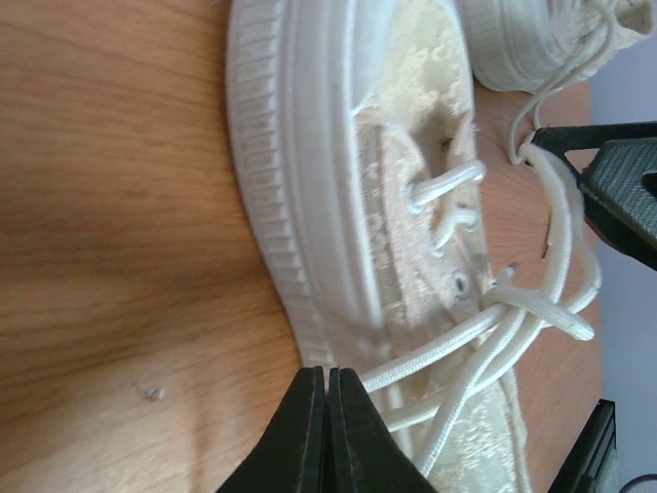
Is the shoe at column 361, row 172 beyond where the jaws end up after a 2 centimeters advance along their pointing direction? yes
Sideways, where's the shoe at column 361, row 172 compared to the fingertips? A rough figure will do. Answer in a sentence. Laterally, the shoe at column 361, row 172 lies away from the gripper tips by 1 centimeter to the right.
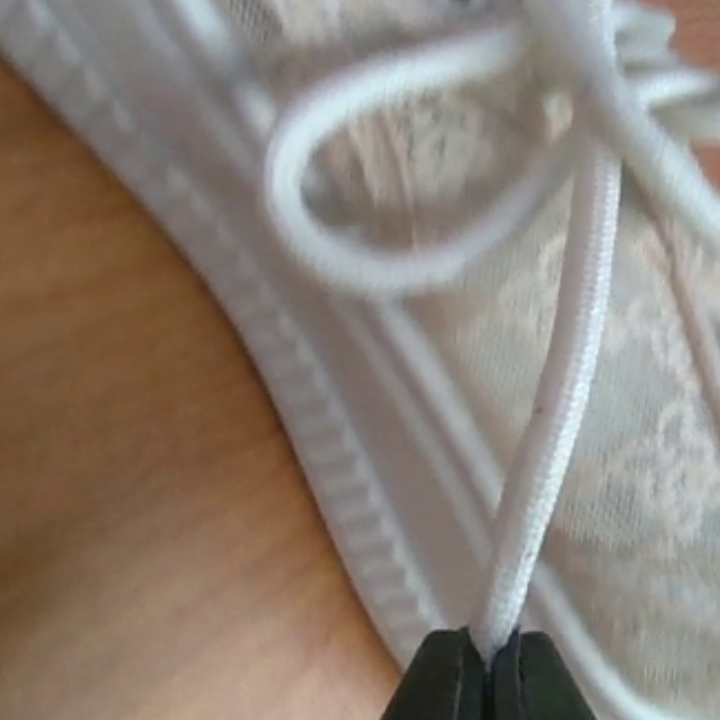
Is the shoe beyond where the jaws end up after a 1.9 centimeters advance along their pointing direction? yes
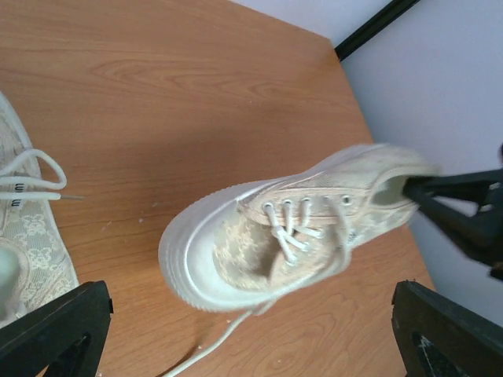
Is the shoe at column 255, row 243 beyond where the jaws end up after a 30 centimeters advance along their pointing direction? no
